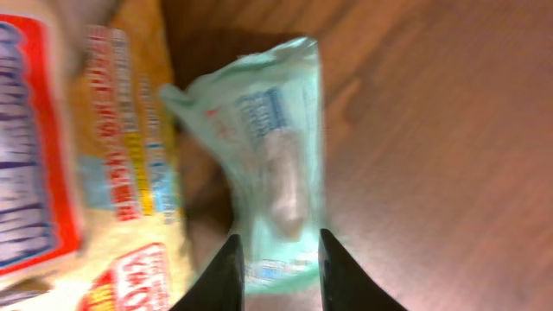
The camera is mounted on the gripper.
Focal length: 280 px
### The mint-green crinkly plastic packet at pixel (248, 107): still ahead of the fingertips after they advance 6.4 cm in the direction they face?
no

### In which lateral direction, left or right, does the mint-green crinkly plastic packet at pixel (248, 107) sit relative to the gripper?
left

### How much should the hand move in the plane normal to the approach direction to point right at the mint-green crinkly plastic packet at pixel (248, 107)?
left by 1.0 cm / up by 4.1 cm

